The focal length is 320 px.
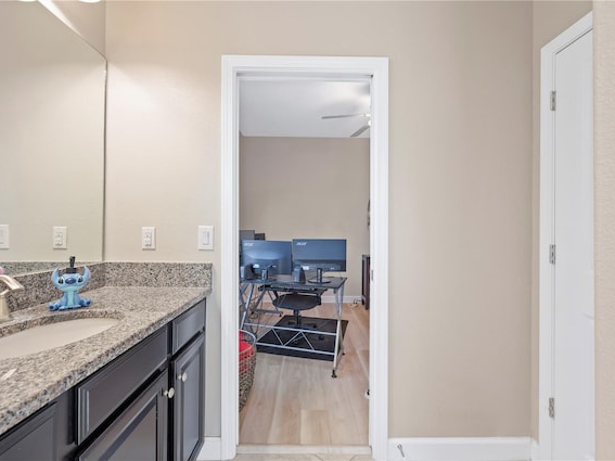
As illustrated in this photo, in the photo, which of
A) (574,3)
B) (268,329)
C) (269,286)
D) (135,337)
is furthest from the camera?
(268,329)

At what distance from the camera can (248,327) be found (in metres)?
3.99

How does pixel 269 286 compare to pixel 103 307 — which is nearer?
pixel 103 307

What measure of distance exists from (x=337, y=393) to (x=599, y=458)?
87.9 inches

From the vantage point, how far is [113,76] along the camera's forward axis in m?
1.76

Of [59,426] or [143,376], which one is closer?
[59,426]

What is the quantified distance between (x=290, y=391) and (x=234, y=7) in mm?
2592

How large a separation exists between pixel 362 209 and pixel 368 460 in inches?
162

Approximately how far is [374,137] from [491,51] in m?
0.80

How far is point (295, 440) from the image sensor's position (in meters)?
1.92

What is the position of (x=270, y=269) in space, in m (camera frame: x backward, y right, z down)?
(-3.26, -0.37, 0.39)

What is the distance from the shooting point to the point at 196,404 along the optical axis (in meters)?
1.60

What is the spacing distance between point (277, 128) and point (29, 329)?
4317mm

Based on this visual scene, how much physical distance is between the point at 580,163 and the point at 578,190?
127mm

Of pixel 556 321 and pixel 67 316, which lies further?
pixel 556 321

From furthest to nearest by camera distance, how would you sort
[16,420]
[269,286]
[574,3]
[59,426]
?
[269,286], [574,3], [59,426], [16,420]

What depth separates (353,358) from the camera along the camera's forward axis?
3.17 metres

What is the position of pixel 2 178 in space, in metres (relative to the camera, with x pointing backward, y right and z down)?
(-1.21, -1.14, -0.20)

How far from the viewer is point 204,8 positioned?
69.1 inches

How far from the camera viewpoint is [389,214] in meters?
1.79

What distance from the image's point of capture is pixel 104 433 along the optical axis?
892 millimetres

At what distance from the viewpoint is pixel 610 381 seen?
44 centimetres

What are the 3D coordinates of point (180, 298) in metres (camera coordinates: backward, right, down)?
(-1.49, -0.59, 0.32)
